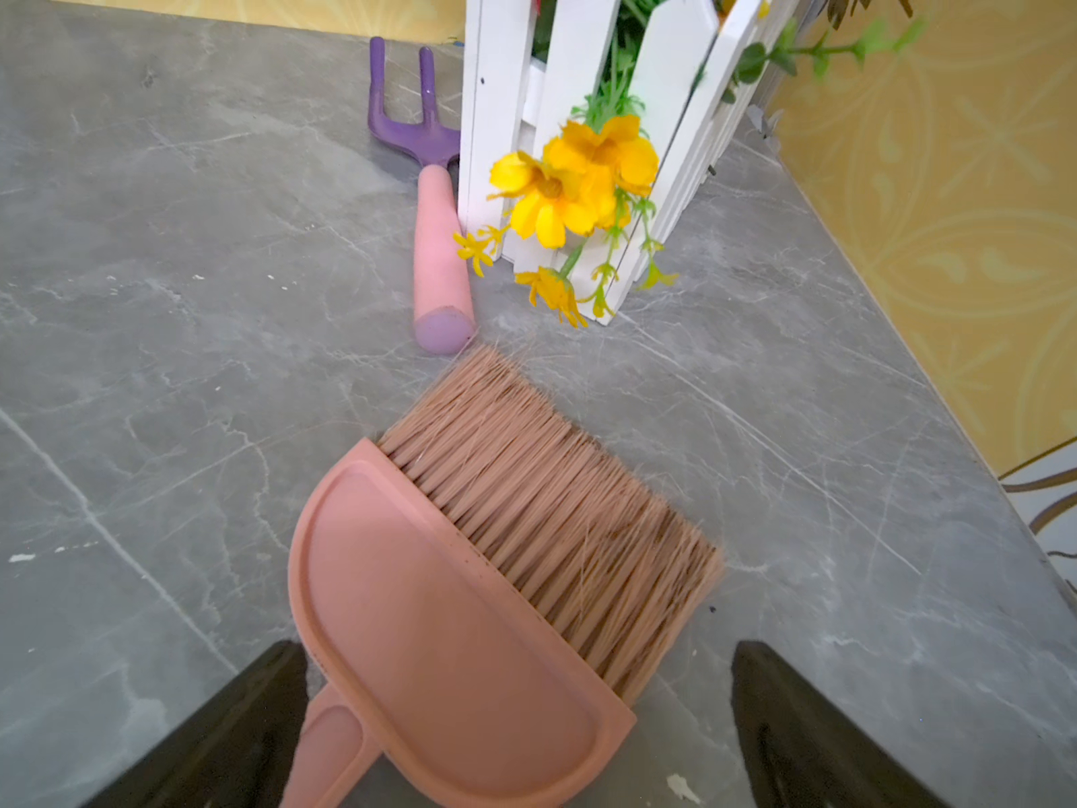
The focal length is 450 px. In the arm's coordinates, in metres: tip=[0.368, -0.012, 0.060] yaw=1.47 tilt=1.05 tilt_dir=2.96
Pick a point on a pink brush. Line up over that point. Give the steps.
Pink brush: at (460, 629)
Where the gripper would land: (481, 682)
Gap right in the image ≈ -0.007 m
Gap up in the image ≈ 0.014 m
Image right, in the arm's axes = (cos(yaw), sin(yaw)) = (cos(1.47), sin(1.47)) = (0.101, 0.995)
Image up, in the arm's axes = (-sin(yaw), cos(yaw)) = (-0.995, 0.101)
Move = gap right · image right + gap up · image up = -0.007 · (0.101, 0.995) + 0.014 · (-0.995, 0.101) = (-0.015, -0.006) m
Goal = tip + move = (0.368, -0.012) + (-0.015, -0.006) = (0.353, -0.018) m
Length of the move = √((-0.015)² + (-0.006)²) = 0.016 m
Lined up before the move (within 0.02 m)? 0.016 < 0.02, so yes
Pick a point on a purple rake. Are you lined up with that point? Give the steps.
Purple rake: at (431, 141)
Where the gripper would land: (481, 682)
Gap right in the image ≈ -0.040 m
Gap up in the image ≈ 0.257 m
Image right, in the arm's axes = (cos(yaw), sin(yaw)) = (cos(1.47), sin(1.47)) = (0.101, 0.995)
Image up, in the arm's axes = (-sin(yaw), cos(yaw)) = (-0.995, 0.101)
Move = gap right · image right + gap up · image up = -0.040 · (0.101, 0.995) + 0.257 · (-0.995, 0.101) = (-0.260, -0.014) m
Goal = tip + move = (0.368, -0.012) + (-0.260, -0.014) = (0.108, -0.026) m
Length of the move = √((-0.260)² + (-0.014)²) = 0.260 m
Lined up (within 0.02 m)? 0.260 ≥ 0.02, so no
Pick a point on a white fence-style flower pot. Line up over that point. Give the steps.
White fence-style flower pot: at (552, 105)
Where the gripper would land: (481, 682)
Gap right in the image ≈ 0.012 m
Gap up in the image ≈ 0.168 m
Image right, in the arm's axes = (cos(yaw), sin(yaw)) = (cos(1.47), sin(1.47)) = (0.101, 0.995)
Image up, in the arm's axes = (-sin(yaw), cos(yaw)) = (-0.995, 0.101)
Move = gap right · image right + gap up · image up = 0.012 · (0.101, 0.995) + 0.168 · (-0.995, 0.101) = (-0.166, 0.029) m
Goal = tip + move = (0.368, -0.012) + (-0.166, 0.029) = (0.202, 0.017) m
Length of the move = √((-0.166)² + 0.029²) = 0.169 m
Lined up before the move (within 0.02 m)? 0.169 ≥ 0.02, so no
